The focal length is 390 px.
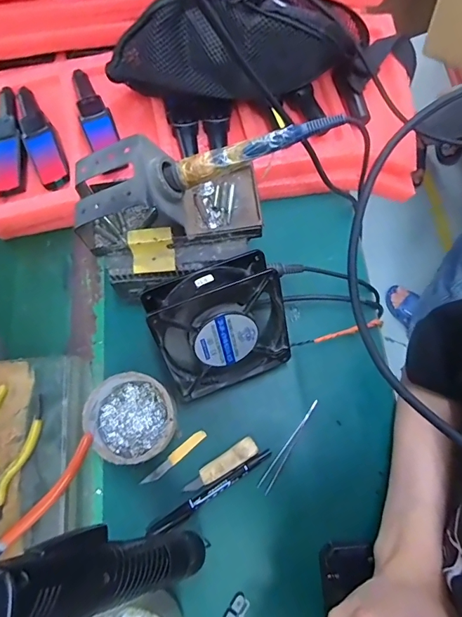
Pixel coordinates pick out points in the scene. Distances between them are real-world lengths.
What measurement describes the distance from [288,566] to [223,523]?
73 mm

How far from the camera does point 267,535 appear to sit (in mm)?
383

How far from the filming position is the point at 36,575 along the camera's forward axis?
18.7cm

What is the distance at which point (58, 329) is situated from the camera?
44.7 cm

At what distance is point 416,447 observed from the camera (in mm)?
367

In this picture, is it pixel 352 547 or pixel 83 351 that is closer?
pixel 352 547

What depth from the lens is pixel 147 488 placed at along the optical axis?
0.394 metres

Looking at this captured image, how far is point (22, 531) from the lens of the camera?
32.2cm

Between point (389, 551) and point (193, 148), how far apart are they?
44.6 cm

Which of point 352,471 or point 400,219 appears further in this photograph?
point 400,219

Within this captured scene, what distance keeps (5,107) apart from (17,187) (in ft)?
0.393

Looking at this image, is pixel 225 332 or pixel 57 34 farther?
pixel 57 34

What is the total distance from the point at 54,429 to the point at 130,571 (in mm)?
156

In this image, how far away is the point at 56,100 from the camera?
49.5cm

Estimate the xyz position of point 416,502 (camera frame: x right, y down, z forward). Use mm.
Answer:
(160, 167, 339)

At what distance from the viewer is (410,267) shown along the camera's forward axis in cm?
131.7

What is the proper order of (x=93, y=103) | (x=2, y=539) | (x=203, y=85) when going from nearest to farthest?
(x=2, y=539) → (x=203, y=85) → (x=93, y=103)

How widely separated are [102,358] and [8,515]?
162 mm

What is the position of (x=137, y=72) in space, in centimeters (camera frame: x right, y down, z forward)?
(-10.1, -25.7, 42.9)

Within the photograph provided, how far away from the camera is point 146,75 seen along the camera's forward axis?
0.431 m

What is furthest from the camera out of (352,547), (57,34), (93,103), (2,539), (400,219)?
(400,219)

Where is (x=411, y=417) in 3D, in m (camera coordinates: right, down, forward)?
(0.178, 0.107, 0.388)
